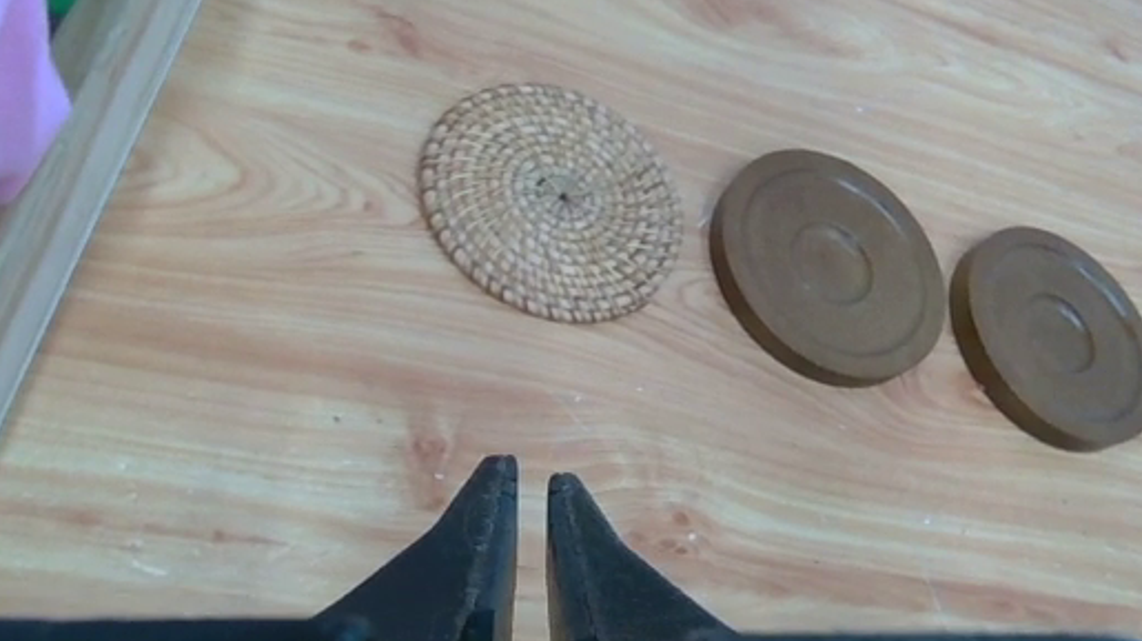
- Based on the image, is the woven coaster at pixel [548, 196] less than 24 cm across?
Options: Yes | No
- Yes
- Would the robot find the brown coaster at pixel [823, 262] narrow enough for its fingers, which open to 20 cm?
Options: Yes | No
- Yes
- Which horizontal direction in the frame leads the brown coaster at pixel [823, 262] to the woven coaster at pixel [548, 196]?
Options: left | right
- left
